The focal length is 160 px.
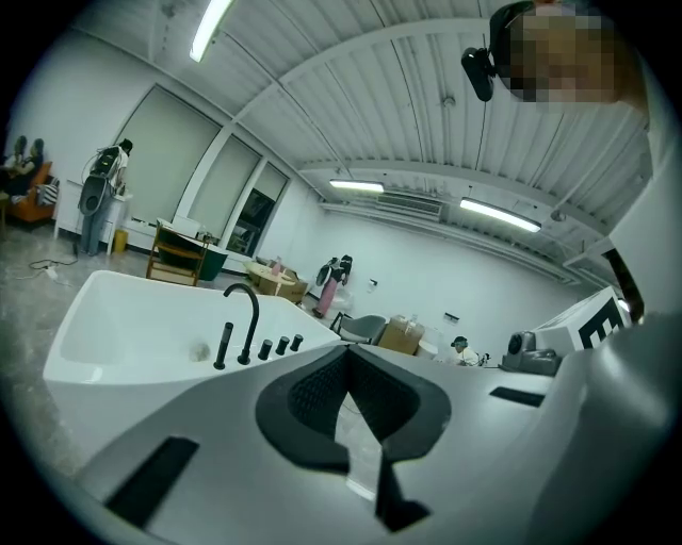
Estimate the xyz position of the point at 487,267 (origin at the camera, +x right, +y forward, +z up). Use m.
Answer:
(2.787, 2.468, 0.030)

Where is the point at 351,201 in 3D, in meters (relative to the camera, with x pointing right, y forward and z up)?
(0.221, 3.888, 1.720)

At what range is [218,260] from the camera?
2178 mm

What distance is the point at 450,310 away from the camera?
8.771 feet

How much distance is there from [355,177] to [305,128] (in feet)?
4.284

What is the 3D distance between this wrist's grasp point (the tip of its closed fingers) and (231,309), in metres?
1.286

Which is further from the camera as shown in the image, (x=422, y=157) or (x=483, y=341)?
(x=483, y=341)

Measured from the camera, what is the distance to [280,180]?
10.931 feet

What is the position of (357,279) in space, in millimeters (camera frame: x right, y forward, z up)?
(350, 3685, -235)

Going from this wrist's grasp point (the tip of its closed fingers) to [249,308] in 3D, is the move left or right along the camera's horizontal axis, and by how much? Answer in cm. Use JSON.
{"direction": "left", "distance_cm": 76.2}

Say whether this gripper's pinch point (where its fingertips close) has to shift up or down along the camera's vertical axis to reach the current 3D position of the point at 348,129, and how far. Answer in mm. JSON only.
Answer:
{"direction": "up", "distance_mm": 2005}

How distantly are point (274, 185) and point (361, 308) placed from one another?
134.86 inches

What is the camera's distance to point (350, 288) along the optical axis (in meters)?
3.719

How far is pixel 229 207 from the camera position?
2.659 m

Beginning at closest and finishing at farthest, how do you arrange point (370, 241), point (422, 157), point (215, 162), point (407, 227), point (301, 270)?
point (422, 157)
point (215, 162)
point (407, 227)
point (370, 241)
point (301, 270)

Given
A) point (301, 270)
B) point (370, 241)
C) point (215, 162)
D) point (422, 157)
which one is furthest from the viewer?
point (301, 270)

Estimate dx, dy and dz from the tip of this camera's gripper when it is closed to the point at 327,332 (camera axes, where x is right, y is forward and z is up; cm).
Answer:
(-12.2, 108.0, -43.9)

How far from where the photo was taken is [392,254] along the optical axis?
11.191ft

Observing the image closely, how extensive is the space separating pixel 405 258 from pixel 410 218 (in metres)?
0.831

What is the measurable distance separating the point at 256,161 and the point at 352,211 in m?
2.379

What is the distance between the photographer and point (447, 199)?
86.05 inches

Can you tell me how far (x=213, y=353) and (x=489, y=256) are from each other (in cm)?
418.4

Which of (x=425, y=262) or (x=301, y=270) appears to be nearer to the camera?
(x=425, y=262)

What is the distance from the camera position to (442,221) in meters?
3.041

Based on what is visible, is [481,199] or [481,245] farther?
[481,245]

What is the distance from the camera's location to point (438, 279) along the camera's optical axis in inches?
113.53

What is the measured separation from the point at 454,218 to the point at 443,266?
0.989m
